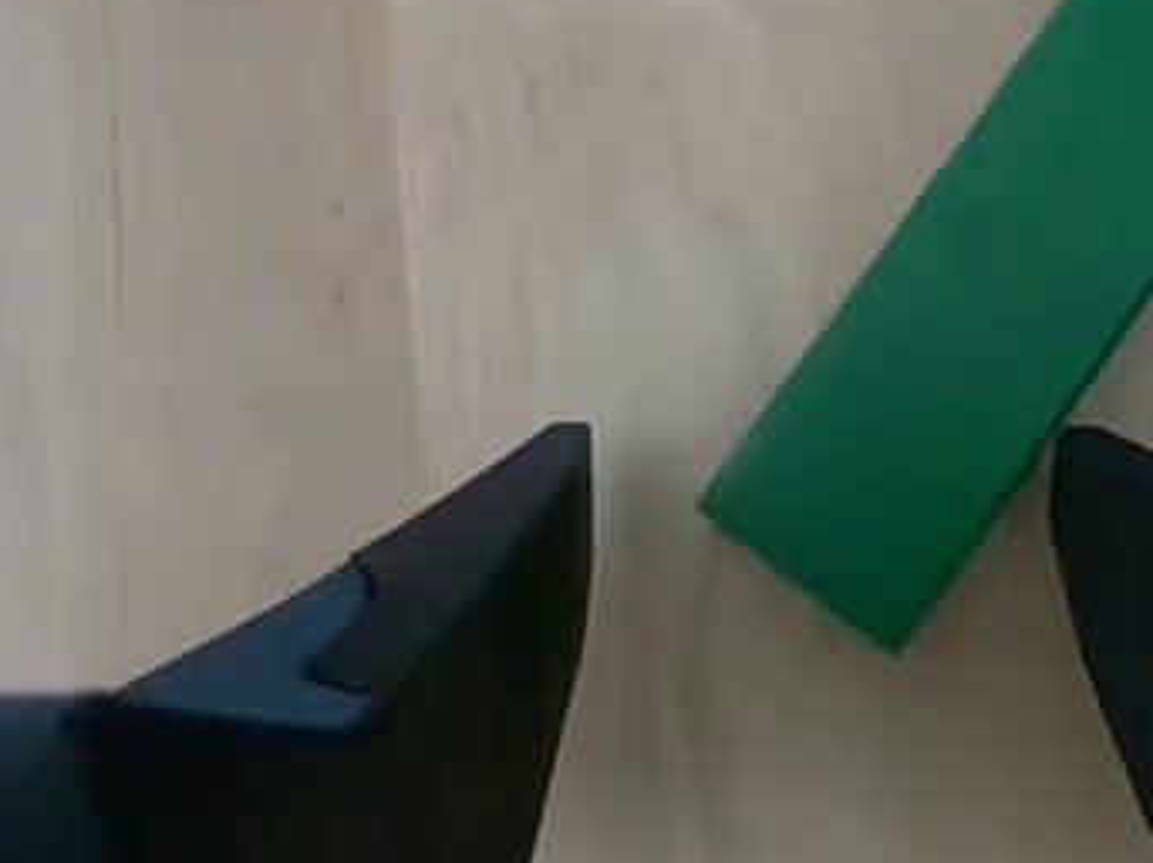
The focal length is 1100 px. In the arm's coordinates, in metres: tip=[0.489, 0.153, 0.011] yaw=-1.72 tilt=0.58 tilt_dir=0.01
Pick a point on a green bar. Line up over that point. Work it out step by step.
Green bar: pixel (881, 460)
Where the gripper would land: (830, 490)
Error right in the picture ≈ 0.005 m
Error up in the picture ≈ 0.003 m
Picture right, in the arm's axes = (cos(yaw), sin(yaw)) = (cos(-1.72), sin(-1.72)) = (-0.149, -0.989)
Picture up, in the arm's axes = (-sin(yaw), cos(yaw)) = (0.989, -0.149)
Move = error right × picture right + error up × picture up = 0.005 × (-0.149, -0.989) + 0.003 × (0.989, -0.149) = (0.002, -0.005) m
Goal = tip + move = (0.489, 0.153) + (0.002, -0.005) = (0.491, 0.148) m
Distance to move = √(0.002² + (-0.005)²) = 0.005 m
Lined up before moving (within 0.02 m)? 0.005 < 0.02, so yes
